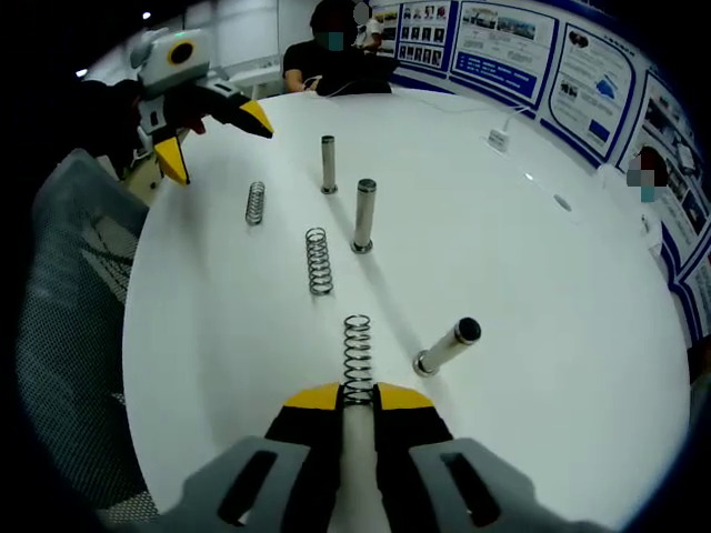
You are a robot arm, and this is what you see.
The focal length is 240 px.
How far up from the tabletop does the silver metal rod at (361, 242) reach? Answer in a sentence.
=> As it sits, the silver metal rod at (361, 242) is 5.8 cm tall.
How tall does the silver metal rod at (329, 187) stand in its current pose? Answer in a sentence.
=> The silver metal rod at (329, 187) stands 5.7 cm high.
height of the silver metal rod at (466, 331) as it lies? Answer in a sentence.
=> In this pose, the height of the silver metal rod at (466, 331) is 5.7 cm.
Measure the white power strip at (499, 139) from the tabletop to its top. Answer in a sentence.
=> The white power strip at (499, 139) stands 3.7 cm high.
